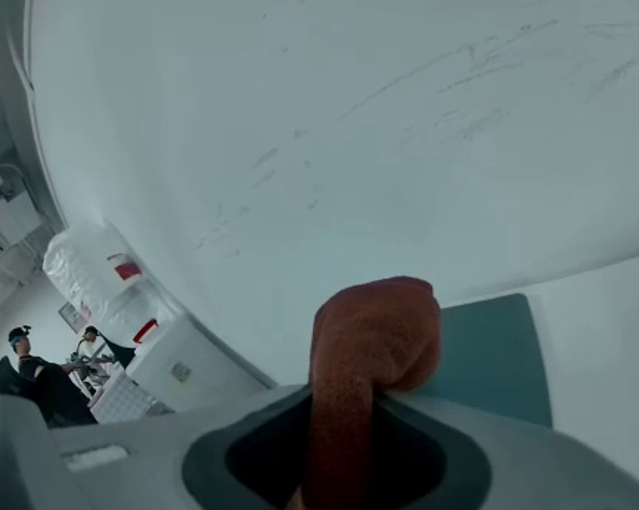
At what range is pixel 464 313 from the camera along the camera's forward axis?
159mm

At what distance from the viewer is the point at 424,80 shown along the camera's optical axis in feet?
0.43

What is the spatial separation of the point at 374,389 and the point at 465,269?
167 millimetres

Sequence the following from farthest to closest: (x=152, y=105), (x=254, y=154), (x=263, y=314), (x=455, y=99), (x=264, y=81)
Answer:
(x=263, y=314) → (x=152, y=105) → (x=254, y=154) → (x=264, y=81) → (x=455, y=99)

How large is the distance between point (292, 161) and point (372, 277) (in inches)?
6.15

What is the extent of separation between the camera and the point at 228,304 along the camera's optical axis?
1.677 feet

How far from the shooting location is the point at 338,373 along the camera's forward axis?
0.09 m

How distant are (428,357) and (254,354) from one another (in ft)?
2.21

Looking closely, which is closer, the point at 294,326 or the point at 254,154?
the point at 254,154

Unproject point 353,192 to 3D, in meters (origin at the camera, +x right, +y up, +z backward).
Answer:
(0.032, 0.061, -0.211)

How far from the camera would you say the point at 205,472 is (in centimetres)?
3.8

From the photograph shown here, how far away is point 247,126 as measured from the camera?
0.22 m

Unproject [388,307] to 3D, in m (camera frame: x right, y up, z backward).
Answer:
(0.034, -0.026, -0.105)

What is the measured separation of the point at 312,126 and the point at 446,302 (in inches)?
9.03

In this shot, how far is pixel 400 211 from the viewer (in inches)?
7.82

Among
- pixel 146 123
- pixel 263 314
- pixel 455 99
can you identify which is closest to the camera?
pixel 455 99

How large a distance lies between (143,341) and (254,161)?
2.747 feet

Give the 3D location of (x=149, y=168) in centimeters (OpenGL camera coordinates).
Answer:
(-31.1, 16.4, -35.1)

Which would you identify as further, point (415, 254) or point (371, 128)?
point (415, 254)

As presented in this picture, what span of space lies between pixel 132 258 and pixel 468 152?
1019 mm

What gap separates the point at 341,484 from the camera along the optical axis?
2.60 inches

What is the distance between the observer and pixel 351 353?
0.305ft
